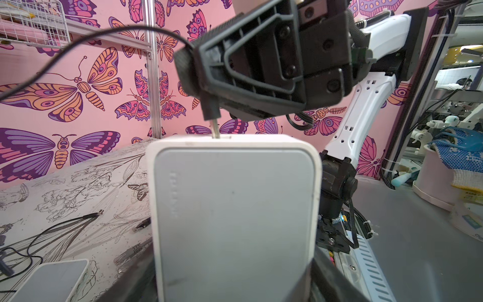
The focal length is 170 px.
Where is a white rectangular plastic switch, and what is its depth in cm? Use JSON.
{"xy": [235, 209], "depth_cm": 7.0}
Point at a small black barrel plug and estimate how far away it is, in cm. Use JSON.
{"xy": [210, 107], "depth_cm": 7.6}
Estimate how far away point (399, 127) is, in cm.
56.3
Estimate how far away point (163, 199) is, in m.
0.069
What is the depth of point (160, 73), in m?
0.823
